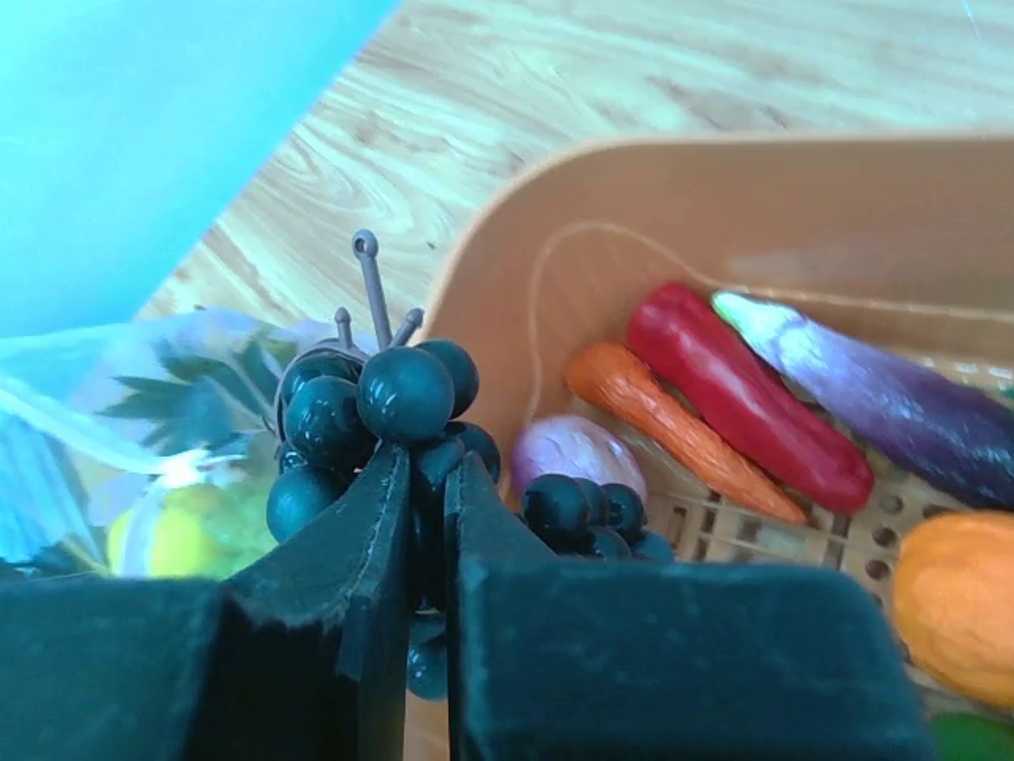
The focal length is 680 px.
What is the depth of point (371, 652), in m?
0.066
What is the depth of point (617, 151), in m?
0.289
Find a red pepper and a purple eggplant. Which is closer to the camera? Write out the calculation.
Red pepper: at (683, 341), depth ≈ 34.2 cm
Purple eggplant: at (940, 428), depth ≈ 28.2 cm
Compare the depths: 28.2 < 34.2
Closer to the camera: purple eggplant
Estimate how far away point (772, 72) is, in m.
0.466
